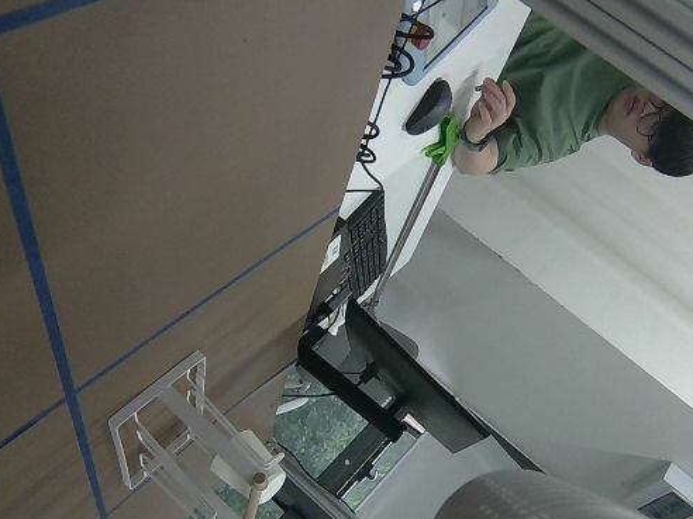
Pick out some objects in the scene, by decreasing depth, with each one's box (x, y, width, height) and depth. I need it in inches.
black keyboard: [344, 190, 43, 108], 57.1 in
black computer monitor: [299, 300, 190, 153], 52.0 in
black computer mouse: [404, 79, 48, 56], 44.1 in

